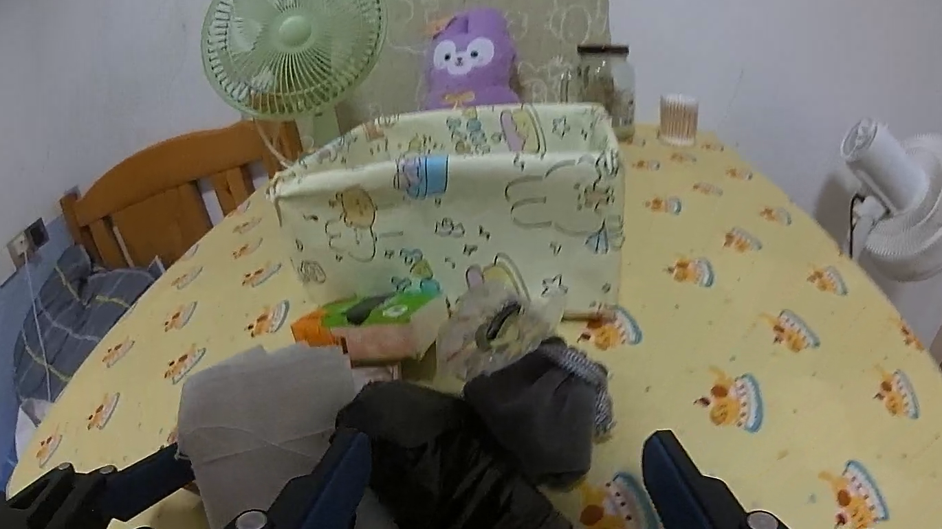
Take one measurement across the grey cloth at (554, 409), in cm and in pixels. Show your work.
Actual span ≈ 4.7 cm
Endpoints: (517, 361), (591, 456)
Span in pixels = √((591 − 517)² + (456 − 361)²) = 120 px
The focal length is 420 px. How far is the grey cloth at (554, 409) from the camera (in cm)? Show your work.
Distance from the camera = focal length × actual span / span in pixels = 420 × 4.7 / 120 = 16.4 cm
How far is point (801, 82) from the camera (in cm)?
51.7
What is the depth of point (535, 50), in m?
0.562
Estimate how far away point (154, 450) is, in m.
0.180
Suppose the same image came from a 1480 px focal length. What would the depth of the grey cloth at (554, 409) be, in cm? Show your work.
Distance from the camera = focal length × actual span / span in pixels = 1480 × 4.7 / 120 = 58.0 cm
